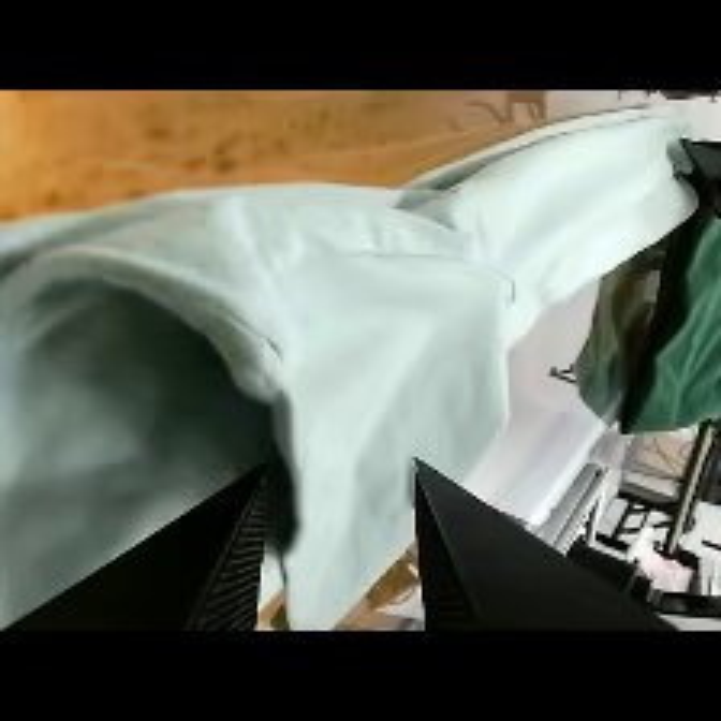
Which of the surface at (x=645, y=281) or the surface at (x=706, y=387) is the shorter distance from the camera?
surface at (x=645, y=281)
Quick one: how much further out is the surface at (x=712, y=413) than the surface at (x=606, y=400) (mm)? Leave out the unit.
137
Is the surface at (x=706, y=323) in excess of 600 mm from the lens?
yep
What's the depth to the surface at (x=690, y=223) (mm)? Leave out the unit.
866
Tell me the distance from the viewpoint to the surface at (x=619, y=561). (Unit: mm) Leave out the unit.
816
